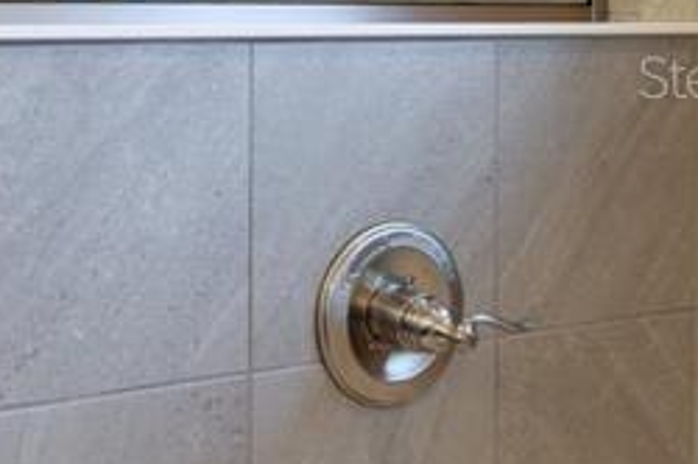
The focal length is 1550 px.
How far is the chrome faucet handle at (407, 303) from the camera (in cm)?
140.4
